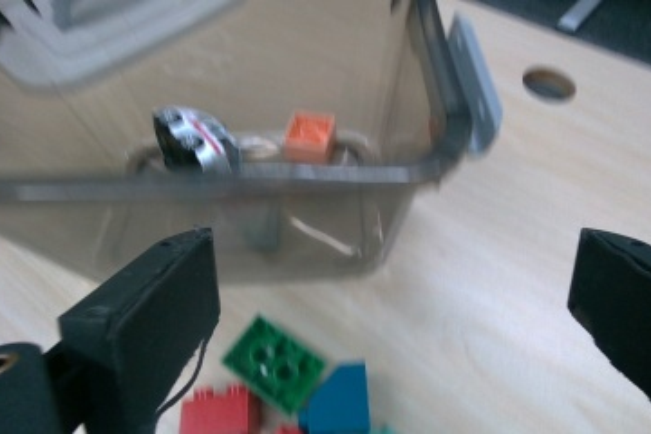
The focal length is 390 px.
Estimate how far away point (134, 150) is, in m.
0.308
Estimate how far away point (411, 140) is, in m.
0.212
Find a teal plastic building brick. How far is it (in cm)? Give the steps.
Location: (279, 367)
Edges: (239, 339), (310, 393)
Size in the image = sqrt((310 - 239)^2 + (393 - 339)^2) = 89 px
Real size ≈ 4.8 cm
Depth = focal length * real size / size in the image = 390 * 4.8 / 89 = 21.0 cm
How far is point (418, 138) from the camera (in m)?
0.197
